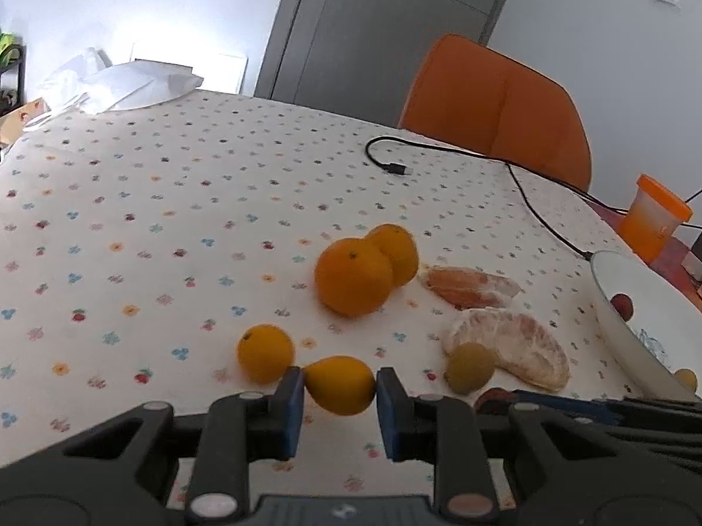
Question: Looking at this image, is the small orange fruit at x=353, y=272 placed to the right or the left of the white plate at x=666, y=317?
Answer: left

Question: Find the orange cup at x=657, y=211 in the image. Is the small orange fruit at x=353, y=272 to the right or left of it?
Answer: left

Question: width of the small orange fruit at x=353, y=272 less than 2.7 centimetres? Reply YES or NO.
Answer: NO

Question: Measured from the camera, is the orange cup at x=657, y=211 closer or farther than the small orange fruit at x=353, y=272?
Answer: farther

Question: Is the small orange fruit at x=353, y=272 a place that the white plate at x=666, y=317 reaches by moving closer to the camera or farther from the camera?
Answer: closer

